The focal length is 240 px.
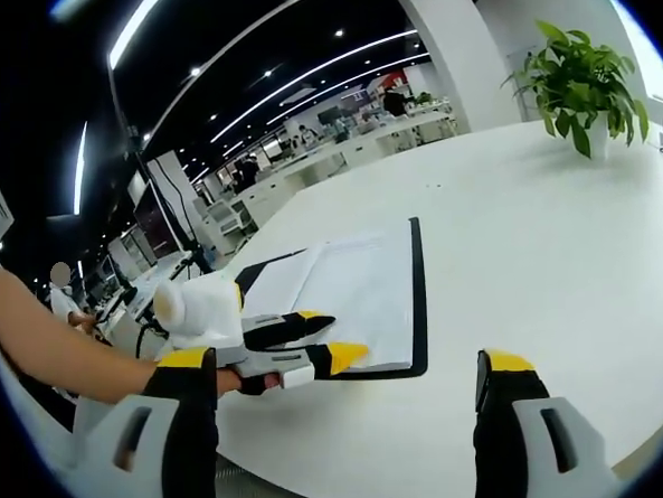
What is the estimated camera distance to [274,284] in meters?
0.47

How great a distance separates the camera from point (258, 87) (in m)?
3.98

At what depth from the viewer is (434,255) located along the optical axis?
32.5 cm

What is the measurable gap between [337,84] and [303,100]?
1.00 m

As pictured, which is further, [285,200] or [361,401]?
[285,200]

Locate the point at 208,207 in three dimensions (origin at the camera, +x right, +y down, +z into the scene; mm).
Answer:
(-1869, -627, 3206)

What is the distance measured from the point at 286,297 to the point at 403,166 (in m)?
0.65

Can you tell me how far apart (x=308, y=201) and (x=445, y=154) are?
56.8cm

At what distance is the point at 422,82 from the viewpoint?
495.7 cm

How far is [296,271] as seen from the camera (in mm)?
470

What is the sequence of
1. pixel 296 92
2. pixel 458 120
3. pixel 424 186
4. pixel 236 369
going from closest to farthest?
pixel 236 369 < pixel 424 186 < pixel 458 120 < pixel 296 92

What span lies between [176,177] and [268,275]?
470.6 centimetres

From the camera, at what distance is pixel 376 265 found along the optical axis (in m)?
0.36

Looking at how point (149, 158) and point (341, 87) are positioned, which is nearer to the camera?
point (149, 158)

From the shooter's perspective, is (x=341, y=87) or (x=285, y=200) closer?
(x=285, y=200)

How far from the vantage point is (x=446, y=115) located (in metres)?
1.90

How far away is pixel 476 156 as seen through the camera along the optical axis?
0.58 meters

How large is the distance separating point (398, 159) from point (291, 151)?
5263mm

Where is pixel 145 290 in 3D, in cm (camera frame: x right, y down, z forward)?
(-58.0, 12.6, 56.1)

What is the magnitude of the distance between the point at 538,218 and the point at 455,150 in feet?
1.85

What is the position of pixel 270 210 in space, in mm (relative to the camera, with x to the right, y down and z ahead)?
(-759, -468, 2821)

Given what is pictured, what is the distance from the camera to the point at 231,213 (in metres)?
3.09

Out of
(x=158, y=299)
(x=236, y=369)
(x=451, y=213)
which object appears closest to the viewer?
(x=158, y=299)
